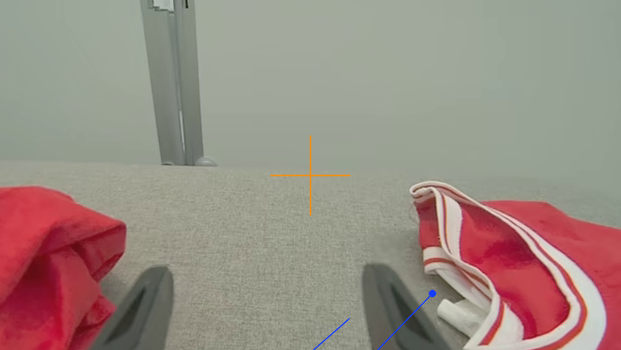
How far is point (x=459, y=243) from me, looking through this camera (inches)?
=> 11.6 inches
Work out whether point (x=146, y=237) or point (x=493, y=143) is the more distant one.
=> point (x=493, y=143)
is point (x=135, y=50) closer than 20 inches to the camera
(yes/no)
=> no
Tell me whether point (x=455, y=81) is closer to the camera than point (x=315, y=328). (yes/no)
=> no
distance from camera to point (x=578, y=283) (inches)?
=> 10.3 inches
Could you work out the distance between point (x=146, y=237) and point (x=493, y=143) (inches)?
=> 22.7 inches
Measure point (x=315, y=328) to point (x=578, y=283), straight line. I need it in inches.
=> 5.5 inches
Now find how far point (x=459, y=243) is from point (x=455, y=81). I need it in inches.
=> 17.5 inches
